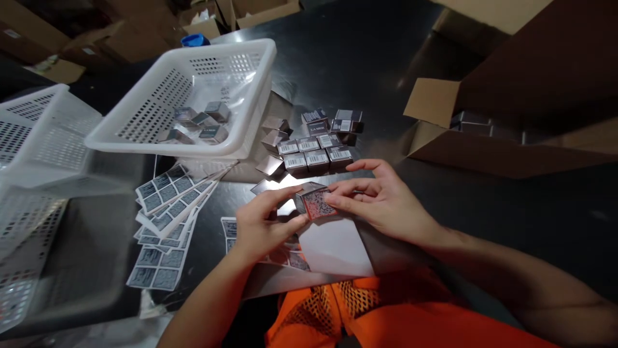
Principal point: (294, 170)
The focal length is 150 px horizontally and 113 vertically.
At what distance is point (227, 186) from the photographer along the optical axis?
1.139 ft

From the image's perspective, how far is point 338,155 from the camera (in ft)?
0.908

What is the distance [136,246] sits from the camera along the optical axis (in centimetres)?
32.6

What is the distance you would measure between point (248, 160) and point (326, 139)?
197 mm

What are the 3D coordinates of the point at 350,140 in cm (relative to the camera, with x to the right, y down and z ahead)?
(12.4, -8.9, 33.8)

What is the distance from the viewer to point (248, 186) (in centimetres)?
33.7

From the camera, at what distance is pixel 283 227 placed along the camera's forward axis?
0.189 m

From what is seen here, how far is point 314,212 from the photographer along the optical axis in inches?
7.49

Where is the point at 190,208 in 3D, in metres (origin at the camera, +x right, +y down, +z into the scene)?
(-0.228, 0.108, 0.334)

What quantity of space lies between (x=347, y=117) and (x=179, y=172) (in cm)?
43.3

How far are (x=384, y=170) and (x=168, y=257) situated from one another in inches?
17.07

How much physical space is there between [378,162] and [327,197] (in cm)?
8.2

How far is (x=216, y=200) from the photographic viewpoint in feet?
1.097

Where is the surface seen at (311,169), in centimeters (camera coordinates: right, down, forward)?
(3.6, -0.5, 32.0)

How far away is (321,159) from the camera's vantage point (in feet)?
0.918

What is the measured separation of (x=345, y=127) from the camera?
30.0 cm

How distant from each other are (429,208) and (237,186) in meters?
0.388
